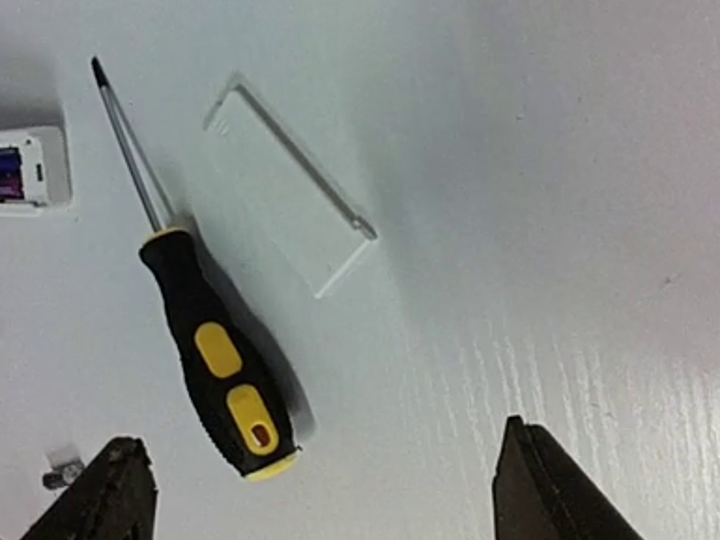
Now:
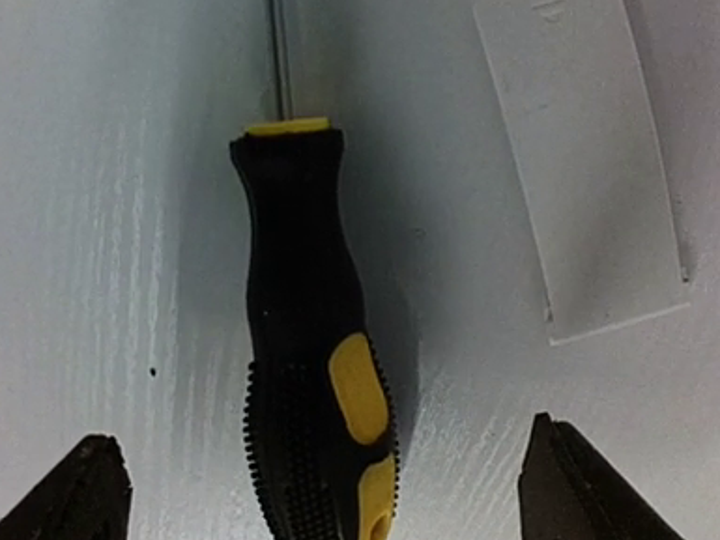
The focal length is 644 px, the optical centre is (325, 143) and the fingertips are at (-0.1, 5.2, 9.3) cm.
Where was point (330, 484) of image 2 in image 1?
[219, 412]
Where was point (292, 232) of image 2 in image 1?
[170, 284]
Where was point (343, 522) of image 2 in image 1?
[234, 433]
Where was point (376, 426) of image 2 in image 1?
[233, 367]
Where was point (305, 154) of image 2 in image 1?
[163, 246]
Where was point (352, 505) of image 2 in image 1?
[231, 419]
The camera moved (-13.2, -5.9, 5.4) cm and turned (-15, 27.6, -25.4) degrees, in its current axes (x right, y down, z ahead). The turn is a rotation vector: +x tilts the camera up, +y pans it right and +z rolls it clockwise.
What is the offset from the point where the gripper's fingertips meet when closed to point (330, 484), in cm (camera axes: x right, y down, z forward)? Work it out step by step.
Same point in image 1: (219, 412)
Lens distortion: large, but it has little effect on this depth
Without the rotation = (219, 412) rotated by (15, -27.6, 25.4) degrees = (-227, 115)
Disparity in x = -227 - 330 = -557 px
Pixels from centre = -227 - 325 = -552 px
Depth = (focal length * move right - pixels from centre * move ahead) / disparity = (644 * (-13.2) - (-552) * 5.4) / (-557) = (-8500.8 - (-2980.8)) / (-557) = -5520 / (-557) = 9.9 cm
Right of the camera: about 0.1 cm
Down from the camera: about 5.8 cm
Offset = (right, down, depth) - fingertips = (0.1, 5.8, 9.9) - (-0.1, 5.2, 9.3) = (0.2, 0.6, 0.6) cm
Between the fingers? yes
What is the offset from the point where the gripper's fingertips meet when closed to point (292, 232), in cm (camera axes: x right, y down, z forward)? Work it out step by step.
Same point in image 1: (170, 284)
Lens distortion: small
Without the rotation = (170, 284) rotated by (15, -27.6, 25.4) degrees = (-247, -55)
Disparity in x = -247 - 292 = -539 px
Pixels from centre = -247 - 325 = -572 px
Depth = (focal length * move right - pixels from centre * move ahead) / disparity = (644 * (-13.2) - (-572) * 5.4) / (-539) = (-8500.8 - (-3088.8)) / (-539) = -5412 / (-539) = 10.0 cm
Right of the camera = (x - centre x) * depth / focal length = (292 - 325) * 10.0 / 644 = -0.5 cm
Down from the camera = (y - centre y) * depth / focal length = (232 - 143) * 10.0 / 644 = 1.4 cm
Offset = (right, down, depth) - fingertips = (-0.5, 1.4, 10.0) - (-0.1, 5.2, 9.3) = (-0.4, -3.8, 0.7) cm
Between the fingers? no
